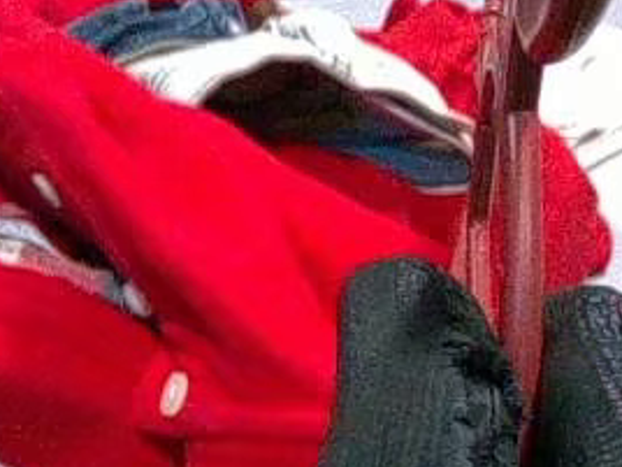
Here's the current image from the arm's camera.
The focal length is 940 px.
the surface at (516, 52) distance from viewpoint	8.2 centimetres.
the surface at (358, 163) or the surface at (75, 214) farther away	The surface at (358, 163).
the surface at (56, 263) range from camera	26.8 centimetres.
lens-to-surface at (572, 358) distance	7.5 centimetres.
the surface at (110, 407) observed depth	25.2 centimetres.
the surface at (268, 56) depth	34.7 centimetres.
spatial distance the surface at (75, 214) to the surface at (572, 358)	21.7 centimetres.
